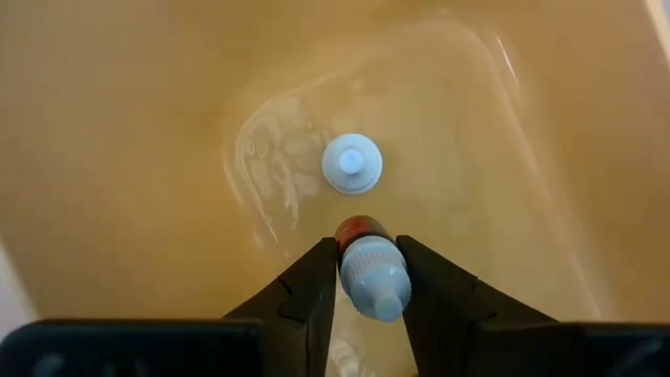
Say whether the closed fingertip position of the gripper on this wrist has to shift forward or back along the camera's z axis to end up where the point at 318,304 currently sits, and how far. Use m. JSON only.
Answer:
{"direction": "back", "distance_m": 0.045}

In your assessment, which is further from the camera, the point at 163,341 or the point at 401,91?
the point at 401,91

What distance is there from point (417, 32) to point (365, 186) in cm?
6.3

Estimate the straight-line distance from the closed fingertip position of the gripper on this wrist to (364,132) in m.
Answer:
0.05

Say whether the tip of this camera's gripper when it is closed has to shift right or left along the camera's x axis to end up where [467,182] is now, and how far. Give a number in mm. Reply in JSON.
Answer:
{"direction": "right", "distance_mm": 41}

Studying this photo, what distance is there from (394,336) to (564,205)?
0.09 meters

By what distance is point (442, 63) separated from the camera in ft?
0.43

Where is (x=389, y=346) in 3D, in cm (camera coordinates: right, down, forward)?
(2.1, 6.2, 13.5)

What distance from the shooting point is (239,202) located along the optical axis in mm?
129

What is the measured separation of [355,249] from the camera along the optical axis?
88 mm

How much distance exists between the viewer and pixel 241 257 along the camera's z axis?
12.6 centimetres

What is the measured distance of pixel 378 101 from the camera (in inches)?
5.21

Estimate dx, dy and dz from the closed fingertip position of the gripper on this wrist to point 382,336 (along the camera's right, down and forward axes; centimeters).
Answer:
(0.8, 3.9, 2.5)

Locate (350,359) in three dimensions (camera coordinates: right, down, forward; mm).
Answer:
(5, 67, 134)

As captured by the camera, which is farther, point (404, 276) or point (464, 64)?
point (464, 64)

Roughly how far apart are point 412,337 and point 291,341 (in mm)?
55

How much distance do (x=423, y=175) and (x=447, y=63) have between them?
1.77 inches

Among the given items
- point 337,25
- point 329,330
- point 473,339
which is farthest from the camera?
point 337,25

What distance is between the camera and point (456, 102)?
0.13 metres

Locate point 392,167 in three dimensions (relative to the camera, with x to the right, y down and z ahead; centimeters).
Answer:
(2.1, -1.0, 13.3)

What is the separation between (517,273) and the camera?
0.450ft

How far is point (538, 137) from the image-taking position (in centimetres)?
13.4

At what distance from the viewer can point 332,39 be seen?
4.94 inches

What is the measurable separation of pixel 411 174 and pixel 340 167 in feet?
0.09

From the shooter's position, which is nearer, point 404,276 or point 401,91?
point 404,276

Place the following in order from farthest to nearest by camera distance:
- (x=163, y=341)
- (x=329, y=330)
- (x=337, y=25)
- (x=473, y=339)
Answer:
(x=337, y=25)
(x=329, y=330)
(x=473, y=339)
(x=163, y=341)

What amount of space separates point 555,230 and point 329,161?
0.10 metres
